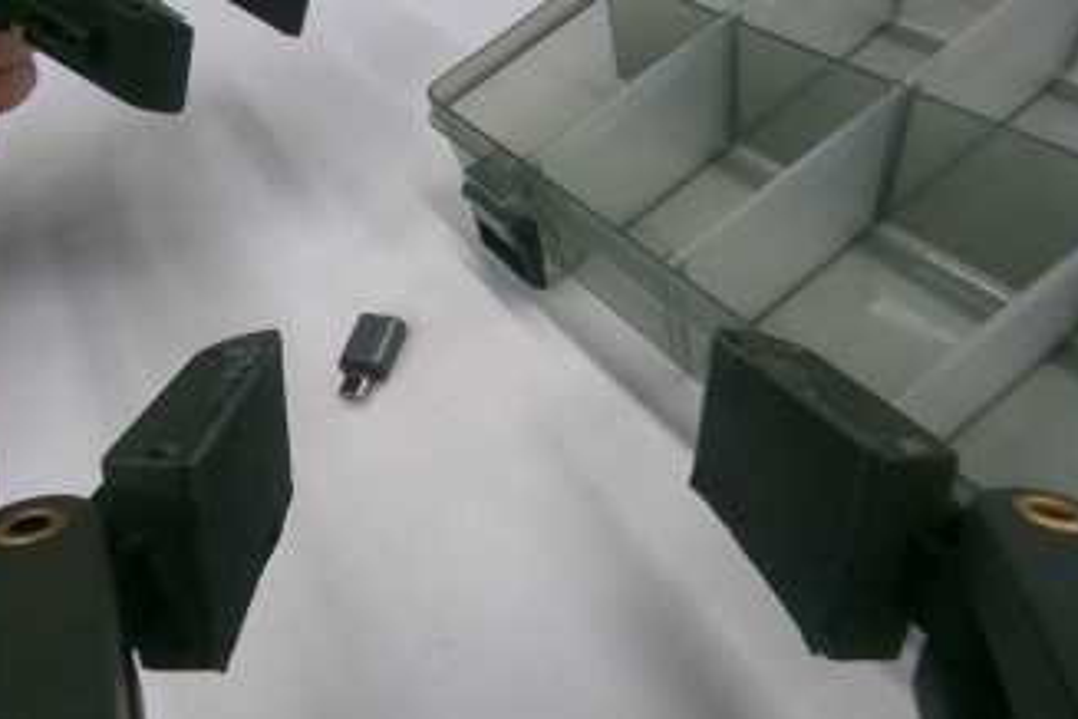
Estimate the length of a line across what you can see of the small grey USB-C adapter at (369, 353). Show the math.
Actual size ≈ 2.6 cm
Edges: (347, 398), (386, 319)
Size in the image = √((386 - 347)² + (398 - 319)²) = 88 px
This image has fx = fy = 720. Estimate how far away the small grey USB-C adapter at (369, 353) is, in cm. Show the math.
Distance from the camera = focal length × actual size / size in the image = 720 × 2.6 / 88 = 21.3 cm
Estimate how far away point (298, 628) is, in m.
0.176
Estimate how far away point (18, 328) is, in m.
0.284
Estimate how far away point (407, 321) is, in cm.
21.5
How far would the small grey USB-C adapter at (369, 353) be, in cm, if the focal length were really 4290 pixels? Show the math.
Distance from the camera = focal length × actual size / size in the image = 4290 × 2.6 / 88 = 126.8 cm
